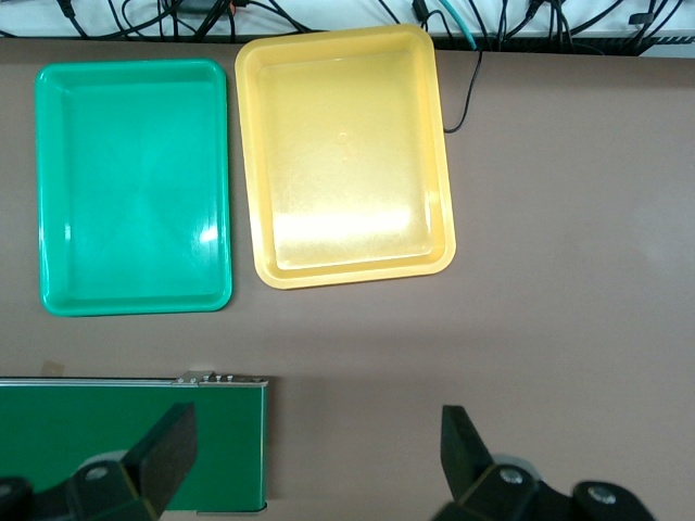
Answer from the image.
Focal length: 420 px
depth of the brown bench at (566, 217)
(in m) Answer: Its depth is about 0.579 metres.
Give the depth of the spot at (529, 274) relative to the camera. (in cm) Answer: That's 57.8 centimetres.
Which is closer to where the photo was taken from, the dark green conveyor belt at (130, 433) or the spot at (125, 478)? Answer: The closer one is the spot at (125, 478).
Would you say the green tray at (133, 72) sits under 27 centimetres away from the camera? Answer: No
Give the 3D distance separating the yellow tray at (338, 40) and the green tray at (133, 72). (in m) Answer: That's roughly 0.281 metres.
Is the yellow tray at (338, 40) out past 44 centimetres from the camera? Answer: Yes
